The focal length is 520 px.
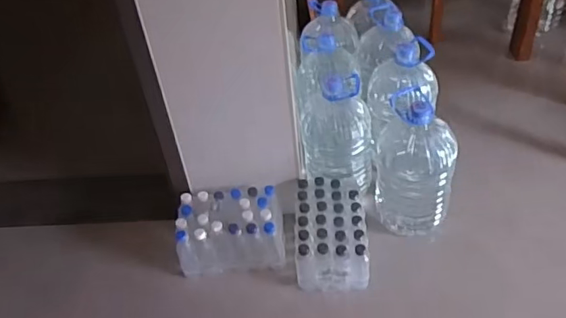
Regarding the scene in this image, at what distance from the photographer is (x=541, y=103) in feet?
7.022

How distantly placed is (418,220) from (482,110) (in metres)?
0.746

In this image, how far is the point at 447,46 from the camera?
2.658 metres

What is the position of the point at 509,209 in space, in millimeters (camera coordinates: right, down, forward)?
(748, 168, 1727)

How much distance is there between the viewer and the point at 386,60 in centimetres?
175.4

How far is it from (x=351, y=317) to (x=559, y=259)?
0.665 meters

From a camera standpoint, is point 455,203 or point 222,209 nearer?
point 222,209

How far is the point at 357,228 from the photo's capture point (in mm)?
1525

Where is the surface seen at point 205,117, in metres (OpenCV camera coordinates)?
(-0.235, -0.126, 1.576)

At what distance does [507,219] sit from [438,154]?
448 millimetres

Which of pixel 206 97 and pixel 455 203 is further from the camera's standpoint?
pixel 455 203

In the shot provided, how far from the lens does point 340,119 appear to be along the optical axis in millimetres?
1631

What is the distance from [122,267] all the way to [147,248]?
0.378ft

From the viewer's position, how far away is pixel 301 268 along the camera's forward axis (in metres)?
1.536

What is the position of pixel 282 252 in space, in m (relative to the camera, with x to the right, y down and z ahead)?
(-0.003, 0.294, 1.640)

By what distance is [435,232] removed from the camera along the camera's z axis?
181.4 centimetres

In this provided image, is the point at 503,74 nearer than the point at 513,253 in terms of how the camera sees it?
No

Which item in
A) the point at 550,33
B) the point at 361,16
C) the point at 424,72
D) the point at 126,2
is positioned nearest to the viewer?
the point at 126,2

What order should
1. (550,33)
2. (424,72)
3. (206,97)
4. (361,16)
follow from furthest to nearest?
(550,33)
(361,16)
(424,72)
(206,97)

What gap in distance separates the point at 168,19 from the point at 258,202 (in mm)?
617

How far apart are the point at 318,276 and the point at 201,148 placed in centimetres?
52.9

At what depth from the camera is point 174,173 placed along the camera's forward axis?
66.80 inches

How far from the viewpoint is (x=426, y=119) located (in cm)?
144.4
